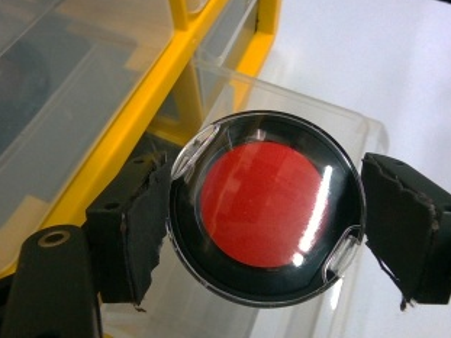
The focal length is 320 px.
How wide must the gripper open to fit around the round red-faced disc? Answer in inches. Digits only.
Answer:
1.3
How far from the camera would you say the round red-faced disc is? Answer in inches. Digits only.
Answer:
3.4
